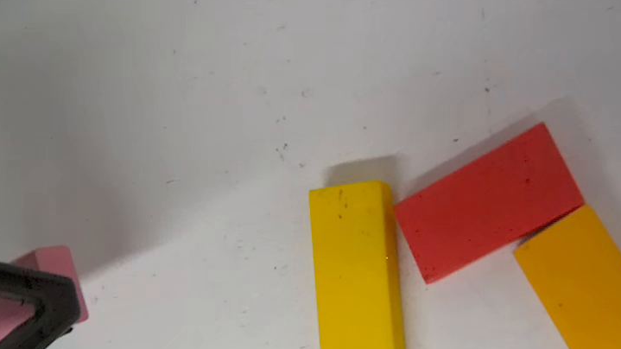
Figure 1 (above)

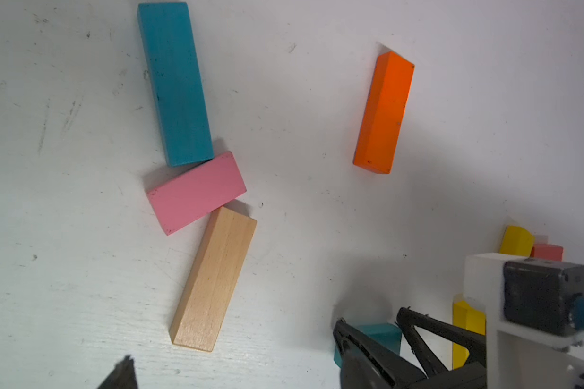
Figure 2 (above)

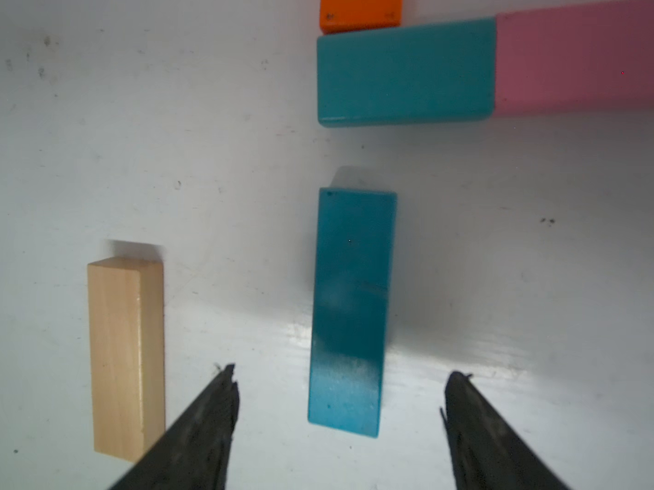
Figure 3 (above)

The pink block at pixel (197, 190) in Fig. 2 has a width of 3 cm.
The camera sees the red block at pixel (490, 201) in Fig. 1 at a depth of 20 cm.
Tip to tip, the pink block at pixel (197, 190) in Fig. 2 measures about 6 cm.
